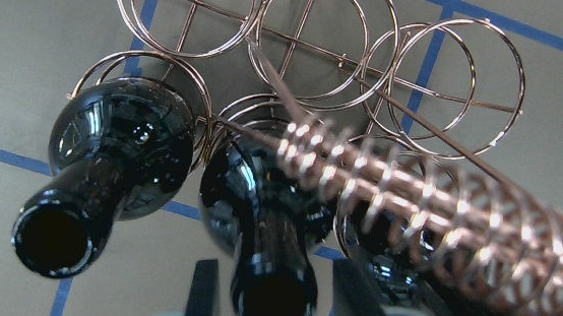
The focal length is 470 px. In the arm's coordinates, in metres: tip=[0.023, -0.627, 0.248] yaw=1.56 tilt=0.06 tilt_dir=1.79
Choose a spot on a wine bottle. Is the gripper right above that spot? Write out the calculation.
Wine bottle: pixel (121, 137)
Where the gripper would land: (275, 288)
Gap right in the picture ≈ -0.061 m
Gap up in the picture ≈ 0.045 m
Picture right, in the arm's axes = (cos(yaw), sin(yaw)) = (cos(1.56), sin(1.56)) = (0.011, 1.000)
Picture up, in the arm's axes = (-sin(yaw), cos(yaw)) = (-1.000, 0.011)
Move = gap right * picture right + gap up * picture up = -0.061 * (0.011, 1.000) + 0.045 * (-1.000, 0.011) = (-0.046, -0.061) m
Target = tip + move = (0.023, -0.627) + (-0.046, -0.061) = (-0.023, -0.688) m
Length of the move = sqrt((-0.046)^2 + (-0.061)^2) = 0.076 m
Lined up (within 0.02 m)? 0.076 >= 0.02, so no
